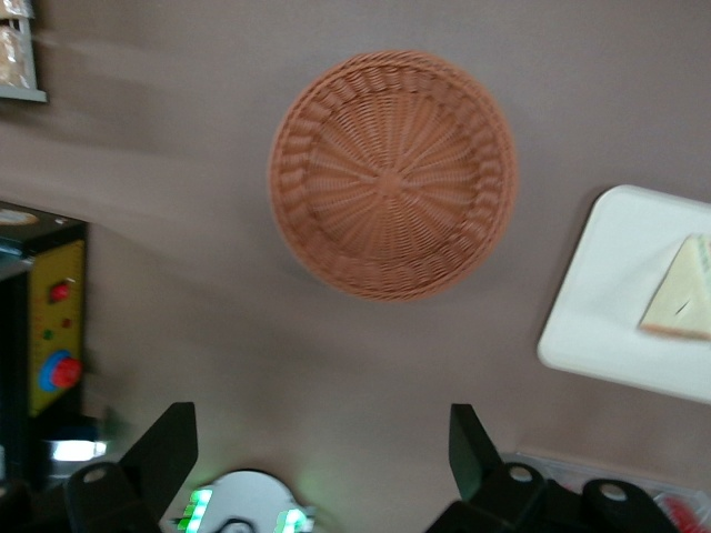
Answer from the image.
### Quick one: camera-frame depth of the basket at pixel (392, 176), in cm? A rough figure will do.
55 centimeters

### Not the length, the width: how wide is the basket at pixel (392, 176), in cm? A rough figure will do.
29 centimeters

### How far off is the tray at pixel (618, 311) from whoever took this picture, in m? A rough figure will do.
0.60 meters

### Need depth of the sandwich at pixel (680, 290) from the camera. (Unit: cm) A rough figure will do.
59 centimeters

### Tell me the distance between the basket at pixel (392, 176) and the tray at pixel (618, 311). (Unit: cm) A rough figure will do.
37 centimeters

